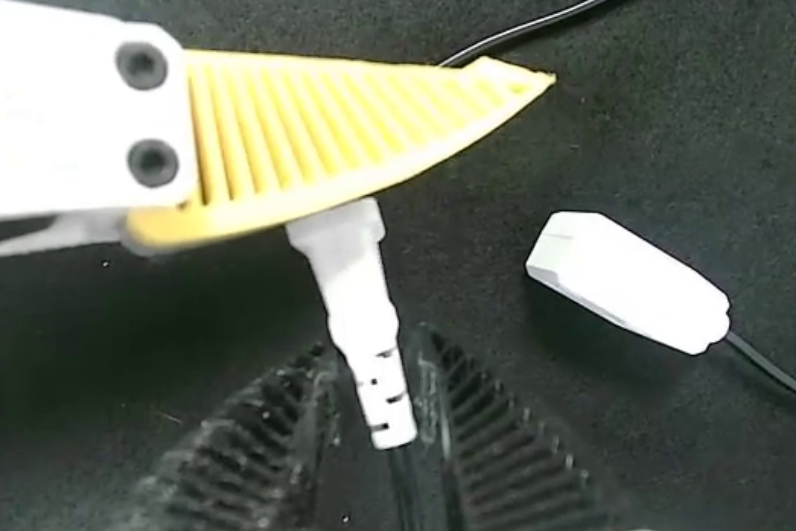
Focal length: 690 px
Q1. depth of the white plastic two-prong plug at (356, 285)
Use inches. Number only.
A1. 4

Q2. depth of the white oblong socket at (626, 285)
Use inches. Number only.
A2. 7

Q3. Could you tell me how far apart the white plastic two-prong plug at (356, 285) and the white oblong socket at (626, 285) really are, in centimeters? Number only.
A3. 9

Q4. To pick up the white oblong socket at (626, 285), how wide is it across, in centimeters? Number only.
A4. 2

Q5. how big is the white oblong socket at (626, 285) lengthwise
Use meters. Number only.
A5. 0.05

